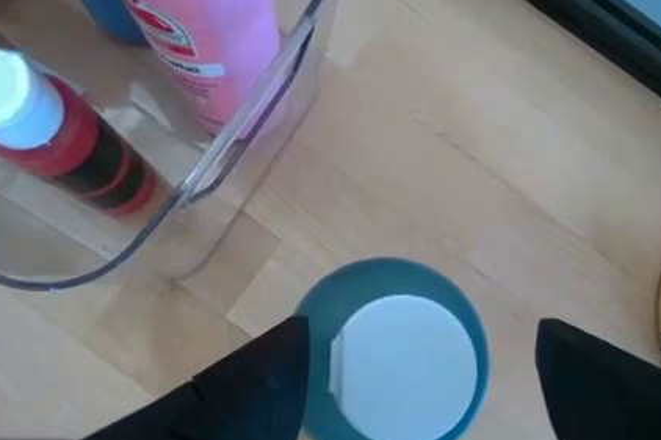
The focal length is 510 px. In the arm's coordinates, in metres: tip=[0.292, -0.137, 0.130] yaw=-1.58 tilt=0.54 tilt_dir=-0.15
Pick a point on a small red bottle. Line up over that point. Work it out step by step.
Small red bottle: at (16, 105)
Spot straight below the gripper: (430, 340)
Error right in the picture ≈ -0.118 m
Error up in the picture ≈ 0.069 m
Picture right, in the arm's axes = (cos(yaw), sin(yaw)) = (cos(-1.58), sin(-1.58)) = (-0.009, -1.000)
Picture up, in the arm's axes = (-sin(yaw), cos(yaw)) = (1.000, -0.009)
Move = error right · picture right + error up · picture up = -0.118 · (-0.009, -1.000) + 0.069 · (1.000, -0.009) = (0.070, 0.117) m
New position = tip + move = (0.292, -0.137) + (0.070, 0.117) = (0.362, -0.020) m
Distance to move = √(0.070² + 0.117²) = 0.136 m
Already lined up (within 0.02 m)? 0.136 ≥ 0.02, so no
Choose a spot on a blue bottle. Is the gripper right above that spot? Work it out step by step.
Blue bottle: at (107, 11)
Spot straight below the gripper: (430, 340)
Error right in the picture ≈ -0.129 m
Error up in the picture ≈ 0.150 m
Picture right, in the arm's axes = (cos(yaw), sin(yaw)) = (cos(-1.58), sin(-1.58)) = (-0.009, -1.000)
Picture up, in the arm's axes = (-sin(yaw), cos(yaw)) = (1.000, -0.009)
Move = error right · picture right + error up · picture up = -0.129 · (-0.009, -1.000) + 0.150 · (1.000, -0.009) = (0.151, 0.128) m
New position = tip + move = (0.292, -0.137) + (0.151, 0.128) = (0.443, -0.009) m
Distance to move = √(0.151² + 0.128²) = 0.198 m
Lined up (within 0.02 m)? 0.198 ≥ 0.02, so no
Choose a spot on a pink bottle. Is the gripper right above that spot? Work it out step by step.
Pink bottle: at (204, 14)
Spot straight below the gripper: (430, 340)
Error right in the picture ≈ -0.062 m
Error up in the picture ≈ 0.097 m
Picture right, in the arm's axes = (cos(yaw), sin(yaw)) = (cos(-1.58), sin(-1.58)) = (-0.009, -1.000)
Picture up, in the arm's axes = (-sin(yaw), cos(yaw)) = (1.000, -0.009)
Move = error right · picture right + error up · picture up = -0.062 · (-0.009, -1.000) + 0.097 · (1.000, -0.009) = (0.098, 0.061) m
New position = tip + move = (0.292, -0.137) + (0.098, 0.061) = (0.390, -0.076) m
Distance to move = √(0.098² + 0.061²) = 0.115 m
Lined up (within 0.02 m)? 0.115 ≥ 0.02, so no
